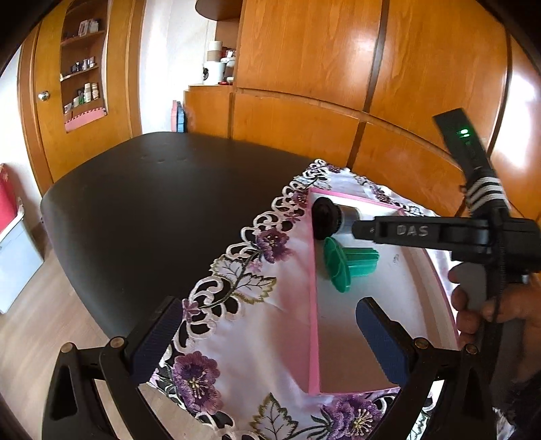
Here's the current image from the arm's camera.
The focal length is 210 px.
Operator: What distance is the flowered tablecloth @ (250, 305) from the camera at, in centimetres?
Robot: about 20.7 centimetres
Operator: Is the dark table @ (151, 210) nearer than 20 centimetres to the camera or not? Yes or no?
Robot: no
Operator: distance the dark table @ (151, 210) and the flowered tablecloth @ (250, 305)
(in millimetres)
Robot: about 234 millimetres
